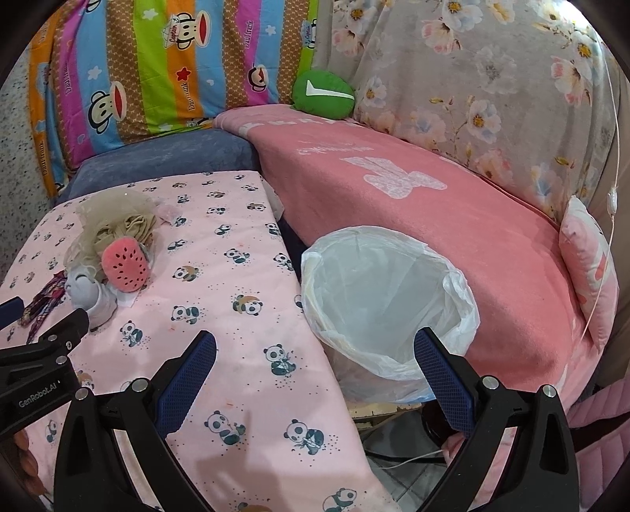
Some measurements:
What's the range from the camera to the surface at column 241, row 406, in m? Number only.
0.188

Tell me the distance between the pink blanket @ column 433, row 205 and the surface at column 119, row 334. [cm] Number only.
59.6

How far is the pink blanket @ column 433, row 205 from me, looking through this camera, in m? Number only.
0.480

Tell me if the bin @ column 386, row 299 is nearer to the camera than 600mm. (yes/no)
yes

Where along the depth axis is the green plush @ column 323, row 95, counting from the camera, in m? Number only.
1.080

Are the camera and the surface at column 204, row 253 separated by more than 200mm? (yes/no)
yes

